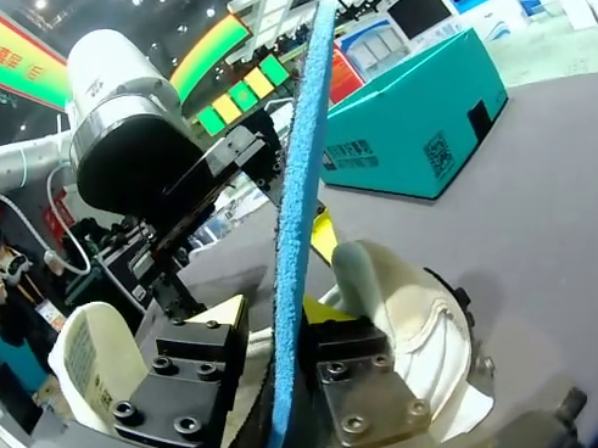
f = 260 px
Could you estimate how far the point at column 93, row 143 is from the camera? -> 0.089 m
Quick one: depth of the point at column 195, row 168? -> 0.151 m
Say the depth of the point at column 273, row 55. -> 6.562 m
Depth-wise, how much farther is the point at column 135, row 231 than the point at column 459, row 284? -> 1.908 m
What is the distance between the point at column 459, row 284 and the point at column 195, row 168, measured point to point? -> 0.211 m
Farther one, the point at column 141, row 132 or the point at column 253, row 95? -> The point at column 253, row 95
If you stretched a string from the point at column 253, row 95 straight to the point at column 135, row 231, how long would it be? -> 6.021 m
